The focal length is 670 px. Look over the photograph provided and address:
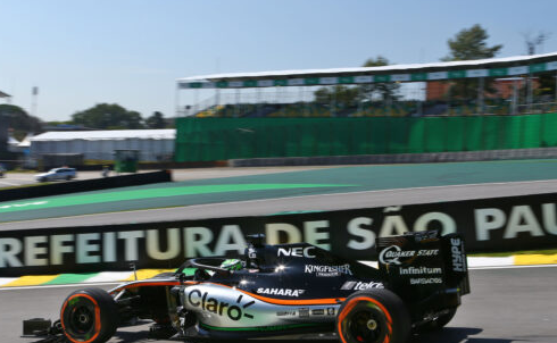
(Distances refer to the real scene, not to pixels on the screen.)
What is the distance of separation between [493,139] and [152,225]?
32.9 metres

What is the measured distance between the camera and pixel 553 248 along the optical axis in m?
11.8

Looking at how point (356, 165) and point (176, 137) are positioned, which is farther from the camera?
point (176, 137)

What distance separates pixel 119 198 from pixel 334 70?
2860 centimetres

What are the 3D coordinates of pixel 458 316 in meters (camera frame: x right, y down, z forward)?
(2.25, 1.81, 8.32)

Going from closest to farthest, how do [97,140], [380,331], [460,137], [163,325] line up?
[380,331] < [163,325] < [460,137] < [97,140]

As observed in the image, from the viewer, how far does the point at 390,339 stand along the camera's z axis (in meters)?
6.19

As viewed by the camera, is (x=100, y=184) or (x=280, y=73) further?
(x=280, y=73)

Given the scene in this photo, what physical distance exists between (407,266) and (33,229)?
1031cm

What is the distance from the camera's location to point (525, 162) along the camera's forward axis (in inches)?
1276

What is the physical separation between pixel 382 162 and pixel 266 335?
3701 cm

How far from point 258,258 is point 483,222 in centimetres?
628

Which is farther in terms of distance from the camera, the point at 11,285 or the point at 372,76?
the point at 372,76

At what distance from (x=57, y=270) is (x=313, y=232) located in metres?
5.61

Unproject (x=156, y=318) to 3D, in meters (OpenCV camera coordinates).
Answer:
(-1.53, 1.84, 8.44)

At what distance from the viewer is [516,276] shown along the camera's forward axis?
1028 centimetres

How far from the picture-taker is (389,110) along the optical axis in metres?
48.2

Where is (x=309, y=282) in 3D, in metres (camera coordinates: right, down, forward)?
(0.33, 1.15, 6.98)

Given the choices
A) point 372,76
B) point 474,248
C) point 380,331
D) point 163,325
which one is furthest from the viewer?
point 372,76

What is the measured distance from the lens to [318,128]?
50.2 m

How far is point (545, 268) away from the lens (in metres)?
10.6

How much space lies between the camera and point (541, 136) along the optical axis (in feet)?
130

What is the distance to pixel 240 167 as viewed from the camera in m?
48.3
